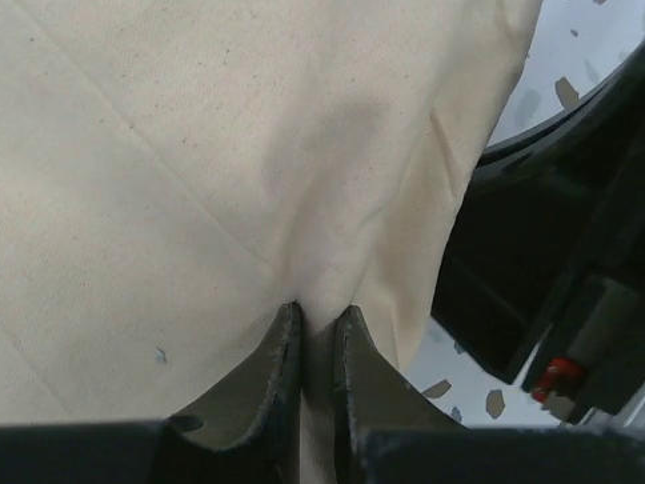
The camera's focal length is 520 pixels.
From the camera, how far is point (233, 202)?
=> 6.5 inches.
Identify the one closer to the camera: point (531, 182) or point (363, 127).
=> Point (531, 182).
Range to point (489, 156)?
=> 6.3 inches.
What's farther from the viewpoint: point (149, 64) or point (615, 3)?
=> Point (615, 3).
